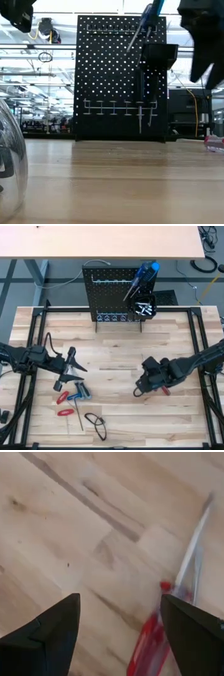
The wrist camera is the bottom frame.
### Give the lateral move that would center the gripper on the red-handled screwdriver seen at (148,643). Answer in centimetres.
Right: 3.6 centimetres.

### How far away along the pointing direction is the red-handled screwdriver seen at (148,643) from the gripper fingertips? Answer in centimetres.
Approx. 6.5 centimetres.

